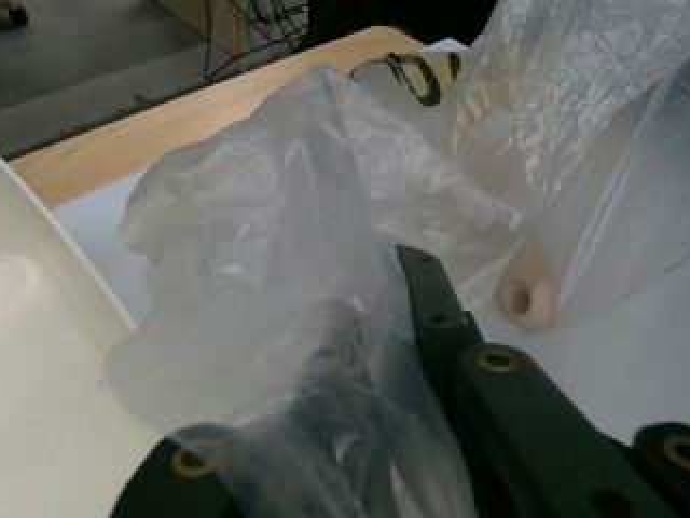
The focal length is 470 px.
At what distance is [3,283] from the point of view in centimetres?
28.4

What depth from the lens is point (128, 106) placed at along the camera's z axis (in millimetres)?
1387

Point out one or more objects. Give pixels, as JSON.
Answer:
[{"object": "film", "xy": [320, 195]}]

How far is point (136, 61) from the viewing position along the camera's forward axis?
5.050ft

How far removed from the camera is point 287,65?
0.522 metres

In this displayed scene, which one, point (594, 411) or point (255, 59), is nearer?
point (594, 411)

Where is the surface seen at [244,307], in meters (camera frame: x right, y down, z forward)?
(-0.035, 0.017, 0.165)

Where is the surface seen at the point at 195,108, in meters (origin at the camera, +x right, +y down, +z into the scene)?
(-0.146, -0.145, 0.454)

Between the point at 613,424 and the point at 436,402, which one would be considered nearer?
the point at 436,402

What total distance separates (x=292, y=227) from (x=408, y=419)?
109 mm

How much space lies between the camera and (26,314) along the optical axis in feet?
0.897

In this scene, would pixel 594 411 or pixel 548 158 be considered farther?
pixel 594 411

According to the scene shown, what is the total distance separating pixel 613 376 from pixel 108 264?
0.333 metres

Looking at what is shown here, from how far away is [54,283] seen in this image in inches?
11.11

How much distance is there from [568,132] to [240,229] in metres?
0.158

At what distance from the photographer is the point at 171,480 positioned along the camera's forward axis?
0.060 meters

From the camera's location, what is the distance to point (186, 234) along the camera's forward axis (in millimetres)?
187

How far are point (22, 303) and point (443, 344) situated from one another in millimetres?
285
